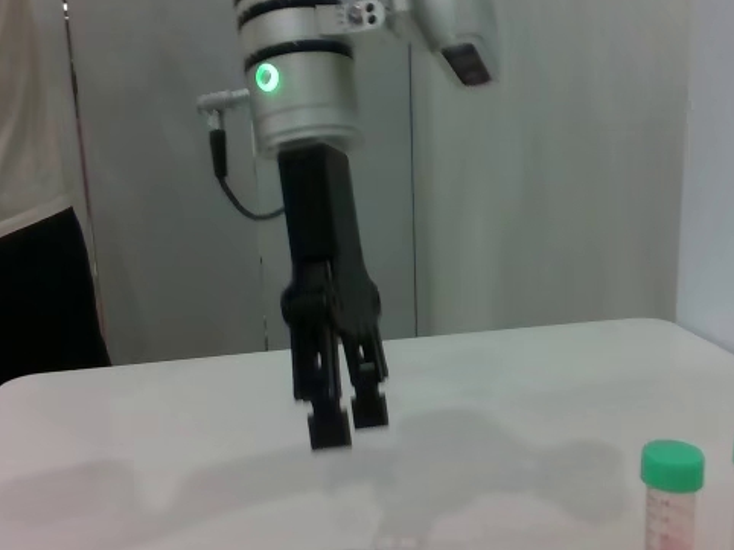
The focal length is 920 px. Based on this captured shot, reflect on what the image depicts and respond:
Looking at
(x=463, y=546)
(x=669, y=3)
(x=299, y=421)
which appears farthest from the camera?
(x=669, y=3)

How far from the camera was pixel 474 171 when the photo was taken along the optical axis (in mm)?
1603

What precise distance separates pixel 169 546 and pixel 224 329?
1.573 meters

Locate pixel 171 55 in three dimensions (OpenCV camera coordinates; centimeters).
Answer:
(-40.5, -45.6, 193.0)

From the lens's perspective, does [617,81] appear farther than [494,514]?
Yes

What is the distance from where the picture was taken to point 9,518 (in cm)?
53.1

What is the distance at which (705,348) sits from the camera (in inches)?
31.87

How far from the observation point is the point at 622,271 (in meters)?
1.112

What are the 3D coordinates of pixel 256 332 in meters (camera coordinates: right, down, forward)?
(-0.245, 0.128, 2.071)

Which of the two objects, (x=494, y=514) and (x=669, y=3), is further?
(x=669, y=3)

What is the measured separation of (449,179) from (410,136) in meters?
0.279

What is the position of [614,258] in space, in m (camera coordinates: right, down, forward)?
(0.307, -0.021, 1.131)

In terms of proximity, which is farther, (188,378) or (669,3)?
(669,3)

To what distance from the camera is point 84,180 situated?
6.429 feet

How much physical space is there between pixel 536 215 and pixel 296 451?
82.8cm

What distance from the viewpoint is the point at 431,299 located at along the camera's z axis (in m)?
1.924

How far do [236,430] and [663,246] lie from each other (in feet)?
1.894

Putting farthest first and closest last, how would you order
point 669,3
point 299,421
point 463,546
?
point 669,3 > point 299,421 > point 463,546

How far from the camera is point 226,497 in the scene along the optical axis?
55.1cm

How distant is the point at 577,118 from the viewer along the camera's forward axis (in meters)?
1.192

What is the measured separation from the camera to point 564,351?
2.633ft

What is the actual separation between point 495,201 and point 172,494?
104.4 cm

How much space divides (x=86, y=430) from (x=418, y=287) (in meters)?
1.413
